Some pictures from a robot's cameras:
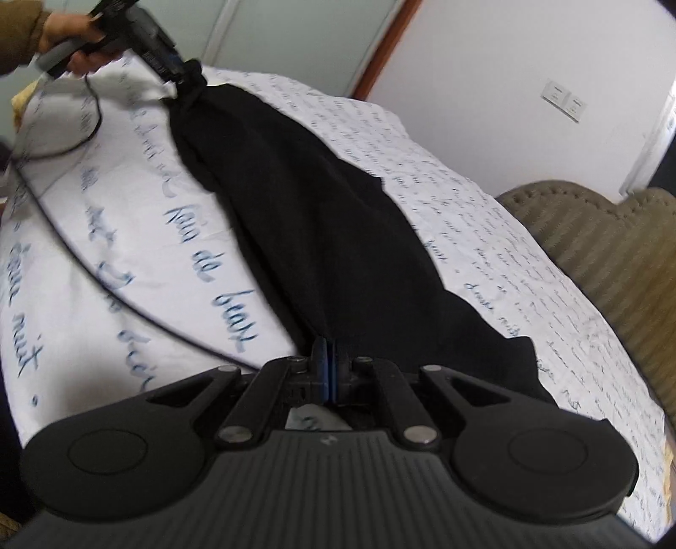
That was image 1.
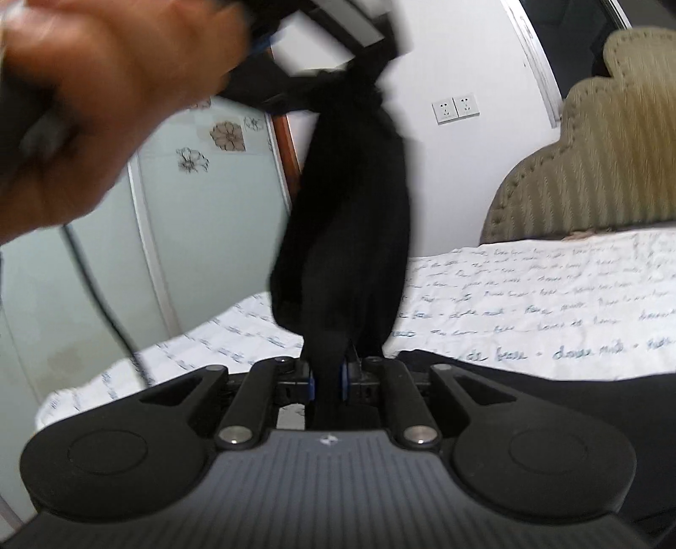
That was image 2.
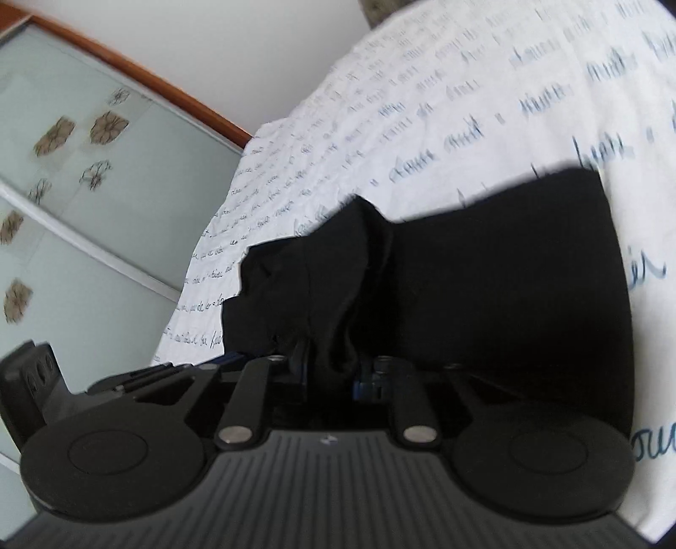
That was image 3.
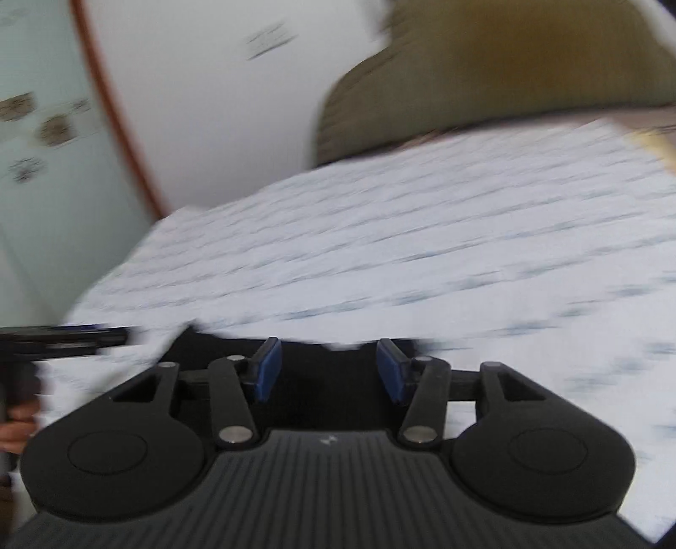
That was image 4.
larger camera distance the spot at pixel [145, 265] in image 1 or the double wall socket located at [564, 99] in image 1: double wall socket located at [564, 99] in image 1
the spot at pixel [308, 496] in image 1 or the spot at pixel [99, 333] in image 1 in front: spot at pixel [308, 496] in image 1
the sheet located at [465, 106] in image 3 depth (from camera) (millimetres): 213
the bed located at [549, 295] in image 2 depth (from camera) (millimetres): 406
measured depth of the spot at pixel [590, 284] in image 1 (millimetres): 851
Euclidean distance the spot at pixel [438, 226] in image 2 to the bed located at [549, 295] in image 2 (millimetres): 795
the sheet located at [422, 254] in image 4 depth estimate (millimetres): 348
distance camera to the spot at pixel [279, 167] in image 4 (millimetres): 1186
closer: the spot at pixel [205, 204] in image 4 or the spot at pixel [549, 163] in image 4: spot at pixel [549, 163] in image 4
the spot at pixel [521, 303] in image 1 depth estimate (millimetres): 397
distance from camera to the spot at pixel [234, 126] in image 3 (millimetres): 1300
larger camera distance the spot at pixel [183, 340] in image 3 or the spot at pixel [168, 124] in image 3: spot at pixel [168, 124] in image 3
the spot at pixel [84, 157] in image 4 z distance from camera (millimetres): 955
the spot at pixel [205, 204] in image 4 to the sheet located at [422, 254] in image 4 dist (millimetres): 1206
